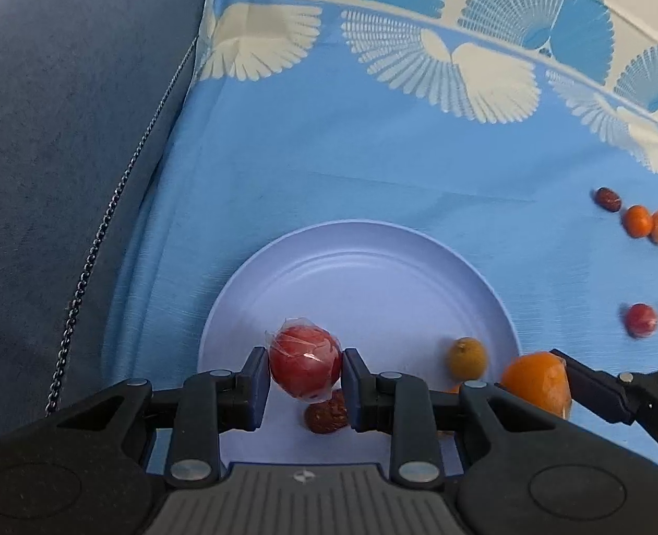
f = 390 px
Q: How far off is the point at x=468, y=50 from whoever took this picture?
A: About 42.9 cm.
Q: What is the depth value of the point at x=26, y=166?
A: About 14.3 cm.
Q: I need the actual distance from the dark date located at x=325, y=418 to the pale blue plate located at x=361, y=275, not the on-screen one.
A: About 10.1 cm.
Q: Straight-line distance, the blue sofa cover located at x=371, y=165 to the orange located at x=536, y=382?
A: About 23.1 cm.
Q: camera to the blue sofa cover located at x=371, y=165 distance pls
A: About 32.6 cm.
